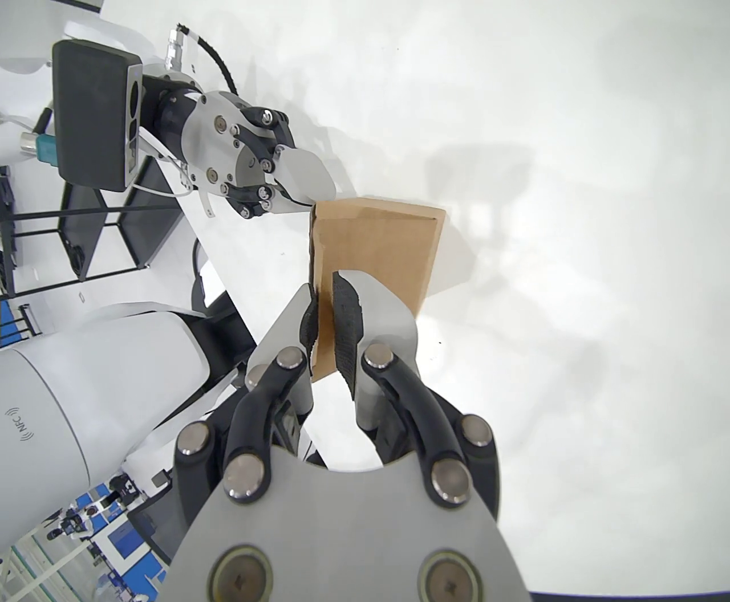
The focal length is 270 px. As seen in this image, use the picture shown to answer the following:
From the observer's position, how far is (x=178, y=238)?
154.8 cm

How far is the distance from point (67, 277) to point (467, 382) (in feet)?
10.590

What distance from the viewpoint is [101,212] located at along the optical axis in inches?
42.66

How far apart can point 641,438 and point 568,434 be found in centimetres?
5.3

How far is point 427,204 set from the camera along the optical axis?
233 millimetres

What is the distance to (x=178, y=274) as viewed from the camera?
1652 millimetres

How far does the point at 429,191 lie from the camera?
0.229m

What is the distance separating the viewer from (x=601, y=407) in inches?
8.16

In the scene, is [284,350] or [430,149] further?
[430,149]

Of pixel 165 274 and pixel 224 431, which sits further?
pixel 165 274

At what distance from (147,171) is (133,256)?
570 millimetres

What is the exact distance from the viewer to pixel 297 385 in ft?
0.267

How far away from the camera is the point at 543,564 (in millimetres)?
271

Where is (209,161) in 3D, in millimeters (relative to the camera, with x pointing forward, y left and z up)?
(215, 117, 102)

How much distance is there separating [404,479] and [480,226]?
0.669ft

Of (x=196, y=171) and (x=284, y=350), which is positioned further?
(x=196, y=171)

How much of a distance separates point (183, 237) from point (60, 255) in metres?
1.706

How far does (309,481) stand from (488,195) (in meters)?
0.220

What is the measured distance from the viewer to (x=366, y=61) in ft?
0.727

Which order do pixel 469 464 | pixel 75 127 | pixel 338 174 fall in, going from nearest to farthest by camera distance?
1. pixel 469 464
2. pixel 75 127
3. pixel 338 174

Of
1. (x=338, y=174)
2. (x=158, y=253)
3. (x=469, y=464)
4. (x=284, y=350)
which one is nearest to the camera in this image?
(x=469, y=464)

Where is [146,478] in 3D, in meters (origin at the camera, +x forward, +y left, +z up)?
(3.162, 2.563, -2.319)

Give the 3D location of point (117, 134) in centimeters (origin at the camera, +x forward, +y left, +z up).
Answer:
(13.4, 12.4, 8.0)
